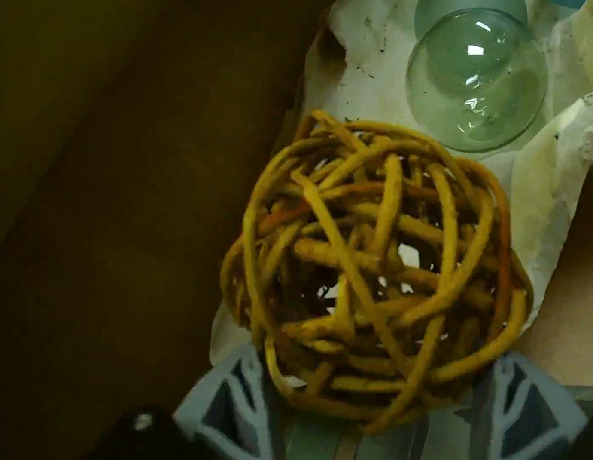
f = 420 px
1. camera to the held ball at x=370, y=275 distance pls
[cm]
About 9.0 cm from the camera.
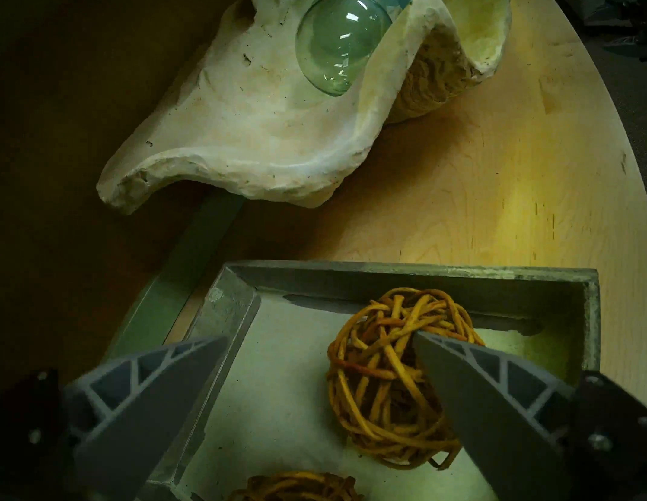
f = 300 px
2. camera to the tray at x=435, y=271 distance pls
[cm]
About 16.0 cm from the camera.
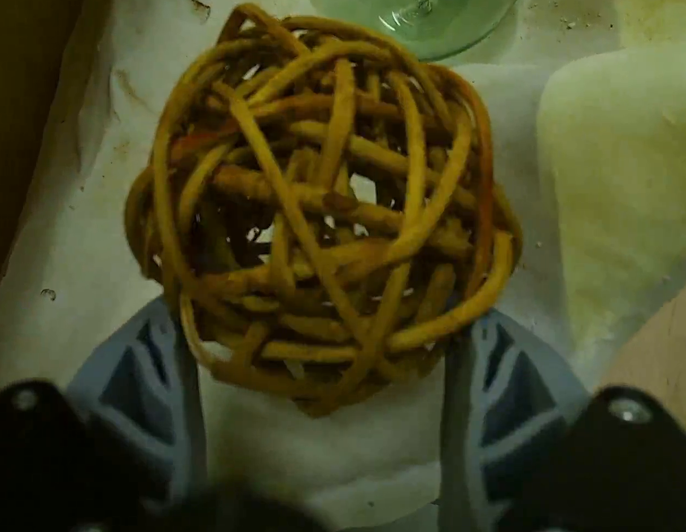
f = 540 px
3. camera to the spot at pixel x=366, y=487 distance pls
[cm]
About 13.9 cm from the camera.
